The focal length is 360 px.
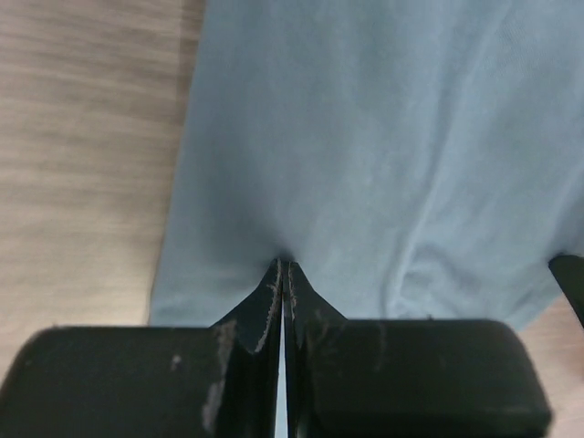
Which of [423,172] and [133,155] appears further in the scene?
[423,172]

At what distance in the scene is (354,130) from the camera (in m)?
0.131

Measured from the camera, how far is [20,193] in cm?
10.7

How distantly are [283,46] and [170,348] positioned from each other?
10.2 cm

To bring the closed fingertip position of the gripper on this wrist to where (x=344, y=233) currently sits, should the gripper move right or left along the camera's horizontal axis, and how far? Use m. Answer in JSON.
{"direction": "right", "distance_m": 0.025}

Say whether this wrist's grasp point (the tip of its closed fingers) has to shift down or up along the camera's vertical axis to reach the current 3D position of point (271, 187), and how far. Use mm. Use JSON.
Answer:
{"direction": "up", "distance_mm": 31}

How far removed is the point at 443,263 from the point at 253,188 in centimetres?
10.5

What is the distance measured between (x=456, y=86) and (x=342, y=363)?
0.133 metres

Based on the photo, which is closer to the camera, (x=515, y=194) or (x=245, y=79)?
(x=245, y=79)

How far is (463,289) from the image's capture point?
19.1 cm

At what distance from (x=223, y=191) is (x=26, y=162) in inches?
2.30

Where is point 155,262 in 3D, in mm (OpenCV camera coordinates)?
(-52, 16, 135)

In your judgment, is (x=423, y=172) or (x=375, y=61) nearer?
(x=375, y=61)

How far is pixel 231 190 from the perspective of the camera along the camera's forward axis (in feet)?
0.419

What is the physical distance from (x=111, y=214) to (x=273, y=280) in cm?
5.9

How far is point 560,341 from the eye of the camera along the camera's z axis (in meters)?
0.303

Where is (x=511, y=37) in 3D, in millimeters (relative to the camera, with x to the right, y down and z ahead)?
(81, -67, 130)

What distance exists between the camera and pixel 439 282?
0.597 ft

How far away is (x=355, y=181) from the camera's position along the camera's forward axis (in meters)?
0.142

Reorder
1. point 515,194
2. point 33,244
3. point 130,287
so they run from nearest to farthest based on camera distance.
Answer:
point 33,244, point 130,287, point 515,194

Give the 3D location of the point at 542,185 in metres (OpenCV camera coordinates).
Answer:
(0.119, -0.017, 0.168)

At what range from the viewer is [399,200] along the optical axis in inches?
5.95

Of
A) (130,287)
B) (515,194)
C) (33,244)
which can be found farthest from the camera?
(515,194)

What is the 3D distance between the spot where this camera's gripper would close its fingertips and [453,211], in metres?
0.081

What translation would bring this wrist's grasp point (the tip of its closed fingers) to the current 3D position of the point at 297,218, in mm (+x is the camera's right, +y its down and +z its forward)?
(5, -19, -7)

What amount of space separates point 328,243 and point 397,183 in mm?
38

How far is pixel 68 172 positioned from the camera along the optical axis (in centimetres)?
10.9
